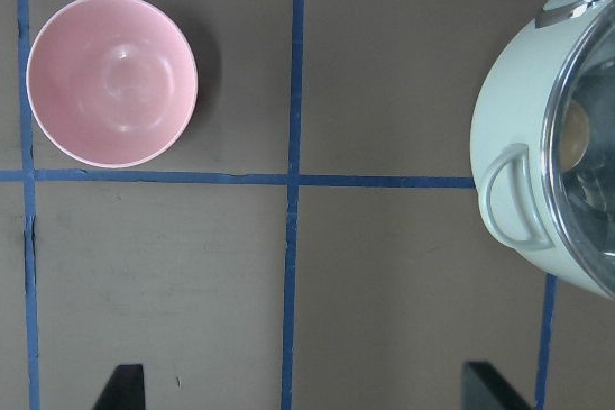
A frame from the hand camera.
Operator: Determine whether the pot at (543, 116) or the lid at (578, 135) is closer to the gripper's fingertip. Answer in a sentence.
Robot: Checking the pot at (543, 116) against the lid at (578, 135), the one nearer my gripper is the pot.
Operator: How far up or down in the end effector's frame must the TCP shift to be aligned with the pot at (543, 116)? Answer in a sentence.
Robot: The gripper's vertical error to the pot at (543, 116), expressed in its own frame, is 0.085 m up.
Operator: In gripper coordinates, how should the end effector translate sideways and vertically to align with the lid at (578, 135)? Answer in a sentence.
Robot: In the gripper's own frame, pointing the fingers straight at the lid at (578, 135) calls for a shift of 0.241 m to the right and 0.073 m up.
